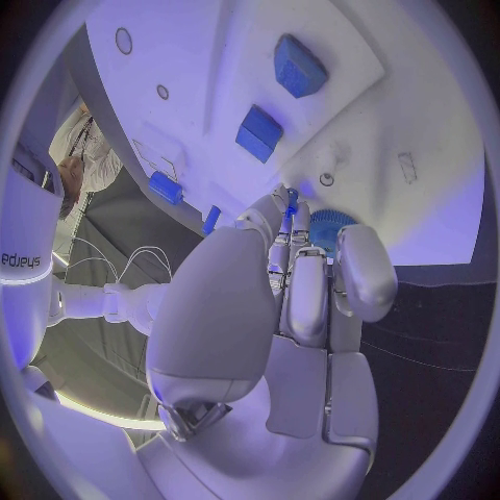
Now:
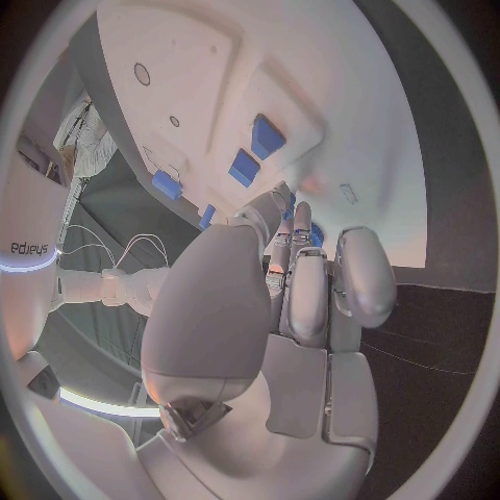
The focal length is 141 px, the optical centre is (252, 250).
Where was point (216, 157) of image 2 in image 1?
[217, 134]
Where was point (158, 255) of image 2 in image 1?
[162, 268]
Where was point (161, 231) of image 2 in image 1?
[167, 243]
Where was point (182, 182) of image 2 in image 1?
[181, 182]
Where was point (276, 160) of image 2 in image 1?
[310, 115]
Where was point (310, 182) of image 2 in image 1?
[357, 151]
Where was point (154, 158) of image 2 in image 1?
[146, 153]
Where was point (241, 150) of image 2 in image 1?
[254, 108]
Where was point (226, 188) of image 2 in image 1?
[232, 178]
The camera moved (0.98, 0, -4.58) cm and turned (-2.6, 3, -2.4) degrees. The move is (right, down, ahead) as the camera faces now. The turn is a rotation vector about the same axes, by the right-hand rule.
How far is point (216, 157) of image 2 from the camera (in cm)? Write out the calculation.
Same point in image 1: (217, 134)
Lens distortion: too large to triangulate
Estimated depth: about 13.8 cm
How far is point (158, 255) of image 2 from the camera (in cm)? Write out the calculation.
Same point in image 1: (162, 268)
Lens distortion: too large to triangulate
Estimated depth: about 116.8 cm
